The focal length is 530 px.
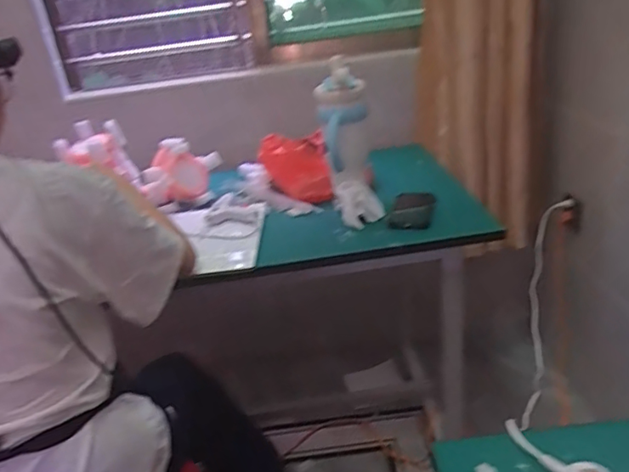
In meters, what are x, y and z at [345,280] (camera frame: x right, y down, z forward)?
(0.099, 0.142, 1.695)

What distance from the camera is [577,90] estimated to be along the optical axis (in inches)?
52.78

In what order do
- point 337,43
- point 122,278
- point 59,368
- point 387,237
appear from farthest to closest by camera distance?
point 337,43, point 387,237, point 122,278, point 59,368

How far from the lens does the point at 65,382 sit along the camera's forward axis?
686 millimetres

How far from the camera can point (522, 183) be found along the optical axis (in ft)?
4.965

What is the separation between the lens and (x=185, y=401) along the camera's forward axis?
1234 mm

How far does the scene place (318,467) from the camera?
1.454 metres

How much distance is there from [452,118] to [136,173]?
884mm

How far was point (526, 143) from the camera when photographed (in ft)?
4.844

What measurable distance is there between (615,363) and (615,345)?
0.155 feet

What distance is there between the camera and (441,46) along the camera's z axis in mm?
1428

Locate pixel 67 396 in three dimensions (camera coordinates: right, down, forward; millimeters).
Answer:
(-319, 208, 690)

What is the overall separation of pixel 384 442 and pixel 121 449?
3.138 ft

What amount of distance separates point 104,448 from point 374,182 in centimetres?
74.6

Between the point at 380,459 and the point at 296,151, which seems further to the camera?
the point at 380,459

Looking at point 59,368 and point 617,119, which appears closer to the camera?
point 59,368

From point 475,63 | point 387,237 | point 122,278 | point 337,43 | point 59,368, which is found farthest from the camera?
point 337,43

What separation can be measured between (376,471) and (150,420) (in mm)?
840

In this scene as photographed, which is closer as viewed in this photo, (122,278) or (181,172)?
(122,278)

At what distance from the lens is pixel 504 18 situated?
4.263 ft

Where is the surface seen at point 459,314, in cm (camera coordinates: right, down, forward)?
(28.8, 15.6, 105.9)

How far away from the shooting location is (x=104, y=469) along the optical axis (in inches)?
28.41

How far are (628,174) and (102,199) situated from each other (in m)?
1.151
